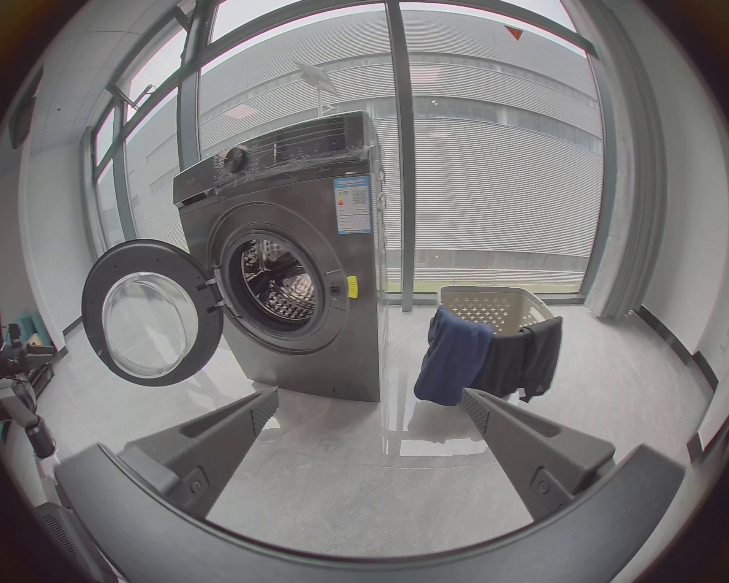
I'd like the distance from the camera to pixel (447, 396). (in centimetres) 54.2 cm from the camera.
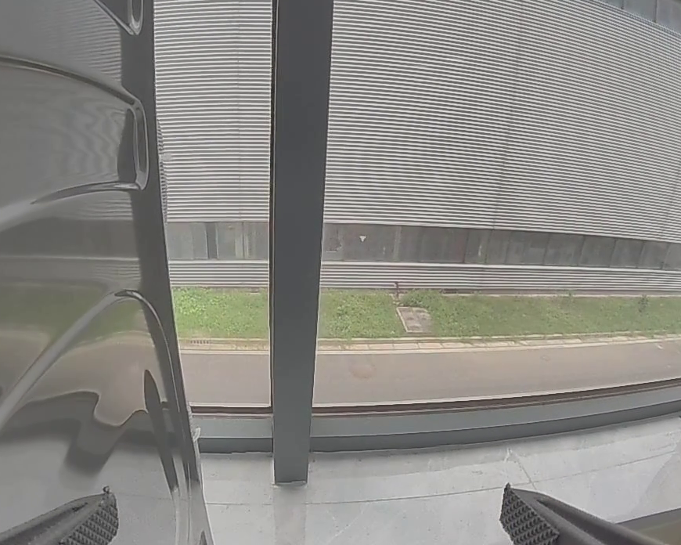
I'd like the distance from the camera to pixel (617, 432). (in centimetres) 90.4 cm from the camera.
